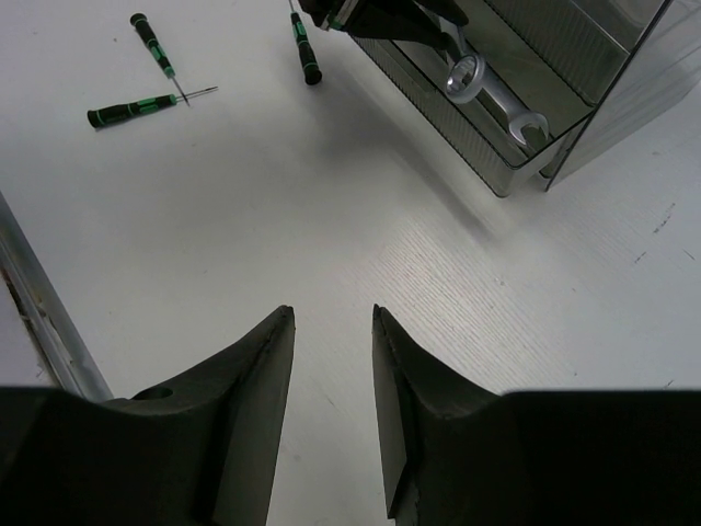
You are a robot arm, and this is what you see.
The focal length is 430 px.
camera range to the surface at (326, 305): 385 millimeters
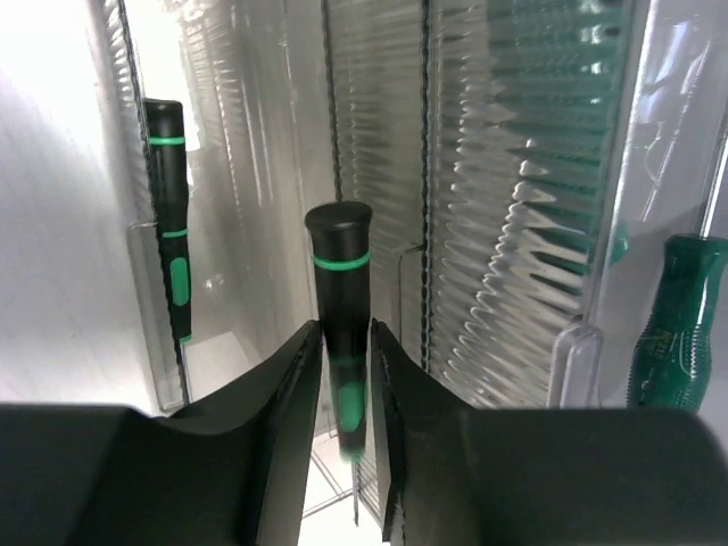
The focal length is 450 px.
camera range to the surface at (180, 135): 158 millimeters
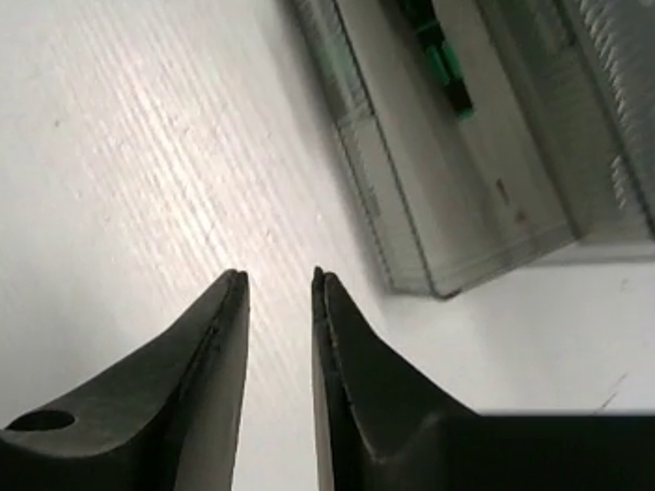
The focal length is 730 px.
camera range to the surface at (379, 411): 81 millimeters
